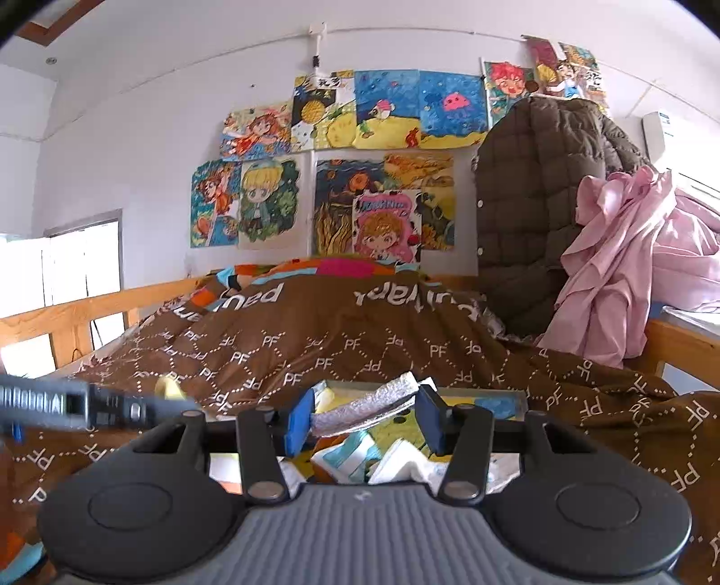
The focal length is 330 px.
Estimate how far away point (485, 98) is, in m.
1.063
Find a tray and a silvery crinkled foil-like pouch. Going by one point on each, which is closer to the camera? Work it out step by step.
Tray: pixel (508, 396), depth ≈ 47.5 cm
Silvery crinkled foil-like pouch: pixel (369, 405), depth ≈ 13.9 cm
Comparison: 13.9 < 47.5
Answer: silvery crinkled foil-like pouch
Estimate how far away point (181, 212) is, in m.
1.280
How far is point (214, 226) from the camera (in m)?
1.272
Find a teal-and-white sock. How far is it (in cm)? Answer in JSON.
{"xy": [351, 452], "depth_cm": 35.9}
